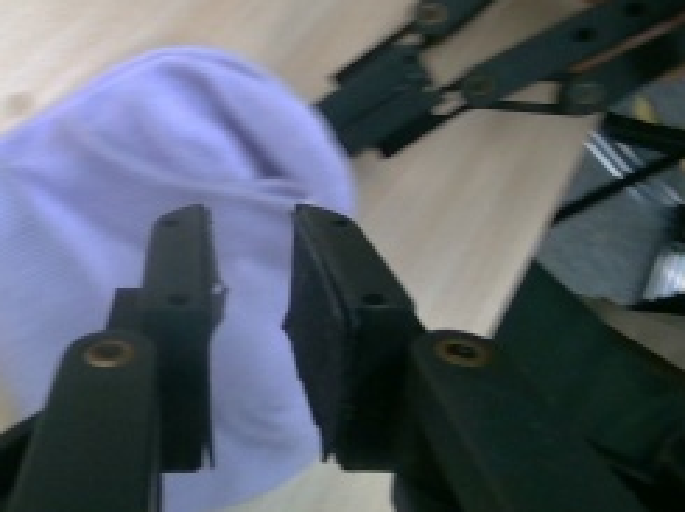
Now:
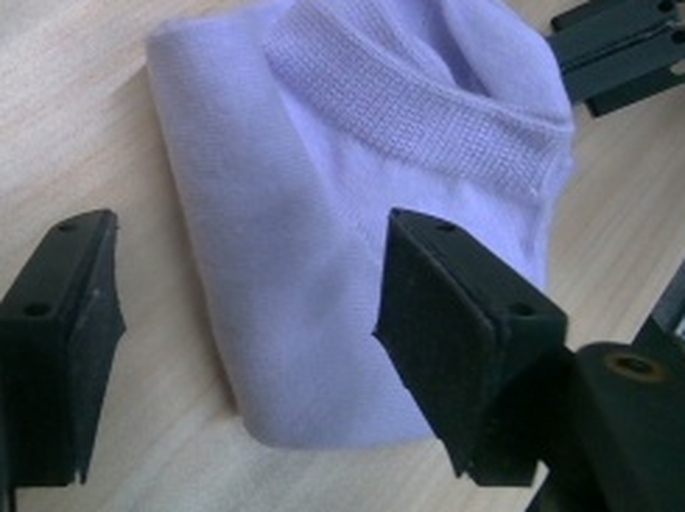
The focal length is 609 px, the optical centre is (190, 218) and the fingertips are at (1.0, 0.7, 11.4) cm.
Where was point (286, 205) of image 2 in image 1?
[60, 319]
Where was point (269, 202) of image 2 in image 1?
[42, 320]
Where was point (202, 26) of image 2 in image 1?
out of view
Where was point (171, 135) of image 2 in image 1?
out of view
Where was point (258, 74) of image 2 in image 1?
[4, 210]
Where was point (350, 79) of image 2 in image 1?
[112, 188]
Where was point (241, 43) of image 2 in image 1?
out of view
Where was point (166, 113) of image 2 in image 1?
out of view
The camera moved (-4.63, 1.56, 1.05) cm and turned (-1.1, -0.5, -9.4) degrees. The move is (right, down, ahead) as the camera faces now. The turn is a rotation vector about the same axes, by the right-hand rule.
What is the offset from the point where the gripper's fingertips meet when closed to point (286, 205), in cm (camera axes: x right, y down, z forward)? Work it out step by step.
Same point in image 1: (60, 319)
Lens distortion: small
Without the rotation = (60, 319) rotated by (1.1, 0.5, 9.4) degrees = (52, 285)
Disparity in x = 52 - 286 = -234 px
Pixels from centre = 52 - 190 = -138 px
Depth = (focal length * move right - pixels from centre * move ahead) / disparity = (609 * (-4.63) - (-138) * 1.05) / (-234) = (-2819.67 - (-144.9)) / (-234) = -2674.77 / (-234) = 11.4 cm
Right of the camera = (x - centre x) * depth / focal length = (286 - 190) * 11.4 / 609 = 1.8 cm
Down from the camera = (y - centre y) * depth / focal length = (205 - 218) * 11.4 / 609 = -0.2 cm
Offset = (right, down, depth) - fingertips = (1.8, -0.2, 11.4) - (1.0, 0.7, 11.4) = (0.8, -0.9, 0.0) cm
Would the fingertips close on that exact spot? yes
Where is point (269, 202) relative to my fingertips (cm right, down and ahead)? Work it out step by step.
Same point in image 1: (42, 320)
Lens distortion: small
Without the rotation = (42, 320) rotated by (1.1, 0.5, 9.4) degrees = (34, 283)
Disparity in x = 34 - 269 = -235 px
Pixels from centre = 34 - 190 = -156 px
Depth = (focal length * move right - pixels from centre * move ahead) / disparity = (609 * (-4.63) - (-156) * 1.05) / (-235) = (-2819.67 - (-163.8)) / (-235) = -2655.87 / (-235) = 11.3 cm
Right of the camera = (x - centre x) * depth / focal length = (269 - 190) * 11.3 / 609 = 1.5 cm
Down from the camera = (y - centre y) * depth / focal length = (202 - 218) * 11.3 / 609 = -0.3 cm
Offset = (right, down, depth) - fingertips = (1.5, -0.3, 11.3) - (1.0, 0.7, 11.4) = (0.5, -1.0, -0.1) cm
Would the fingertips close on that exact spot? maybe
